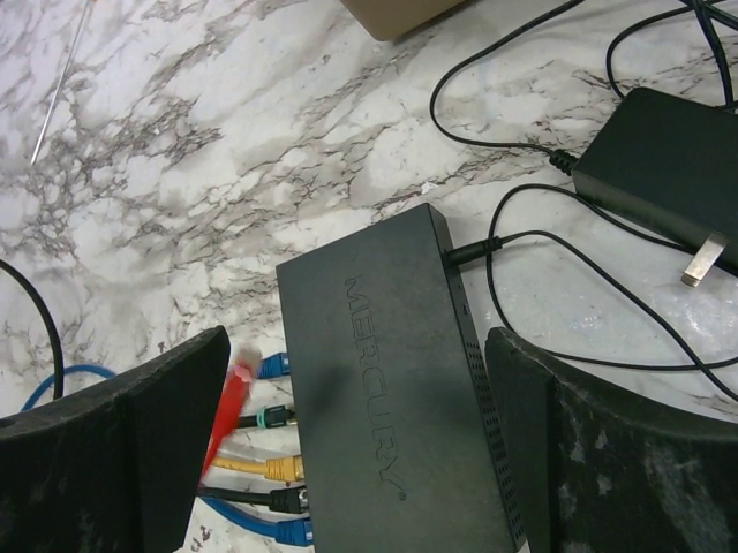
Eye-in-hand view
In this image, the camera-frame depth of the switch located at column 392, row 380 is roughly 0.217 meters.
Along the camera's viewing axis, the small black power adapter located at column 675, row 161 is 0.169 meters out.
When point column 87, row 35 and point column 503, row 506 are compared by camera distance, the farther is point column 87, row 35.
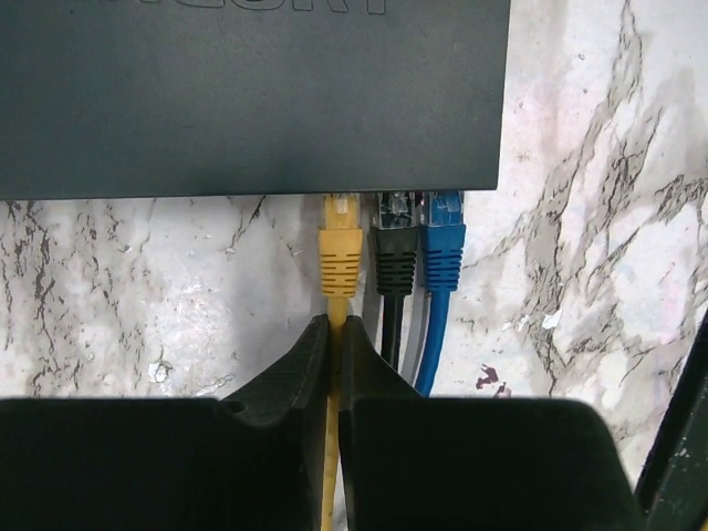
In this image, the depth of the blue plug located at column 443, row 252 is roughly 0.136 meters.
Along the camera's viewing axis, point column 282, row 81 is 0.106 meters out.
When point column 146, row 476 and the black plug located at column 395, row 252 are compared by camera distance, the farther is the black plug located at column 395, row 252.
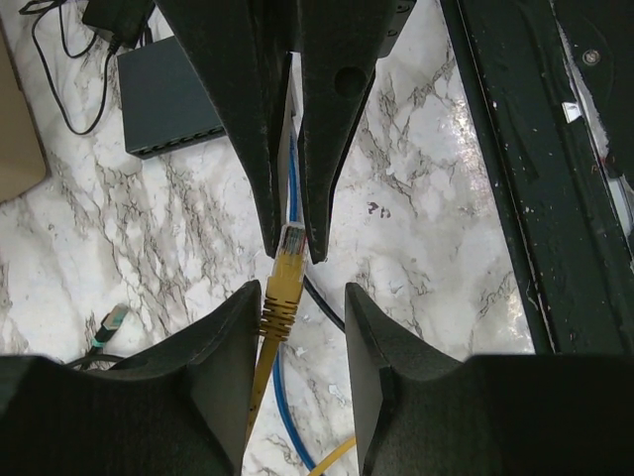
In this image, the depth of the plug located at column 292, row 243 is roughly 0.146 meters.
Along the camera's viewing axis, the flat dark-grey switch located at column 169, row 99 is 0.349 meters out.
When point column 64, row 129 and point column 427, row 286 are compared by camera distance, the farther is point column 64, row 129.
